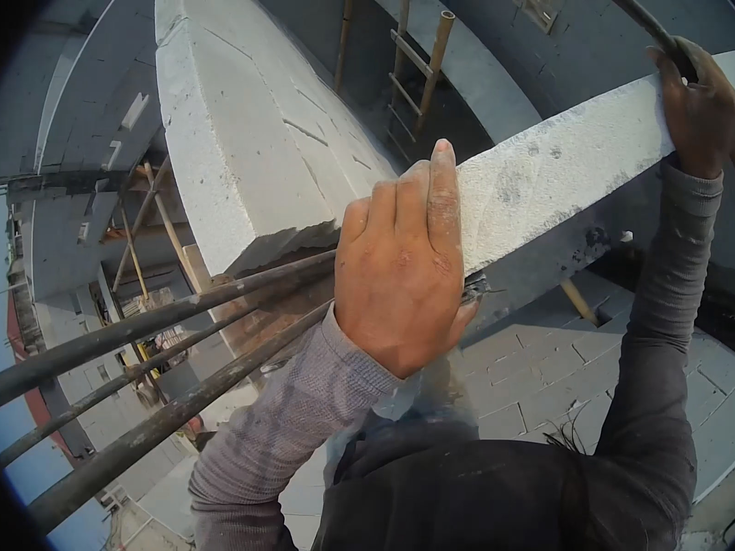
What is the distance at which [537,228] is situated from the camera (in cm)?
17.2

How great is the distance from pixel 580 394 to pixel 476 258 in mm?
1062

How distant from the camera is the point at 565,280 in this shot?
3.830ft

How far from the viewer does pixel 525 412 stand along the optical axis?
35.68 inches

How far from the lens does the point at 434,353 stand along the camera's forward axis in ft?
0.610

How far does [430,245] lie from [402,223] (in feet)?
0.076

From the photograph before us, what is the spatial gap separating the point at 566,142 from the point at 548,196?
47 mm

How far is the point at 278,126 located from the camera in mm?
384

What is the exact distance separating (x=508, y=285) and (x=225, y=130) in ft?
4.152

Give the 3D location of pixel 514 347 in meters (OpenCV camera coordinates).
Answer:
(0.825, 0.417, 1.411)

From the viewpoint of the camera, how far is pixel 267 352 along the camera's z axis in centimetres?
13.5

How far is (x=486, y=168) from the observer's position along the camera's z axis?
174 mm

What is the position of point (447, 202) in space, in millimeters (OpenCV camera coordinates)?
(50, -46, 168)

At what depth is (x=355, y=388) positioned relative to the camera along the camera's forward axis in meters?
0.178

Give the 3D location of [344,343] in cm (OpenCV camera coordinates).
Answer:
(-1.5, 4.3, 17.5)

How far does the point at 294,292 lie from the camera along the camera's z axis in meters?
0.397

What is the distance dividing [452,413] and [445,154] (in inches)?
22.90

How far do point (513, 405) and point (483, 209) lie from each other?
113.8 centimetres
